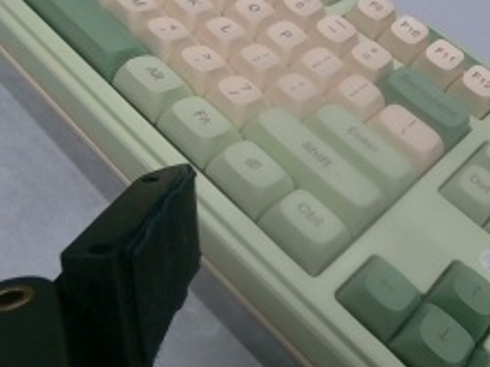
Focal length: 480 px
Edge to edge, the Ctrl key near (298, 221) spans 2.2 cm.
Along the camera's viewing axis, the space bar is 16.2 cm out.
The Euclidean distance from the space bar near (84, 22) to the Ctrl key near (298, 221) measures 10.3 cm.
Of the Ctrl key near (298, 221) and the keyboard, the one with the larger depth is the keyboard.
